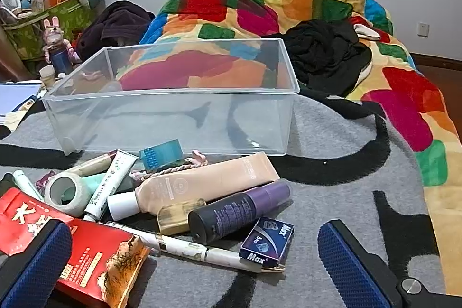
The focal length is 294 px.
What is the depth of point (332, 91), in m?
0.603
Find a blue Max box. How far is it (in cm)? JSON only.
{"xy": [267, 239], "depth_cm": 18.8}
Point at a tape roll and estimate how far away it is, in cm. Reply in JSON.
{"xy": [66, 189], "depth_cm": 24.6}
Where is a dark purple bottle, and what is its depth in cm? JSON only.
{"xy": [237, 208], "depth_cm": 19.9}
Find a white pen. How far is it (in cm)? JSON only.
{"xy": [199, 248], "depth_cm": 19.2}
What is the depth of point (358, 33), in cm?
73.3
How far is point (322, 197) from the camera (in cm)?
23.0
